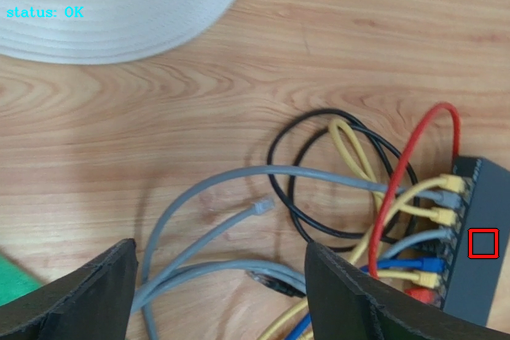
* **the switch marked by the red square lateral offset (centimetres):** 25.1 to the right
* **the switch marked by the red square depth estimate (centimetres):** 38.1
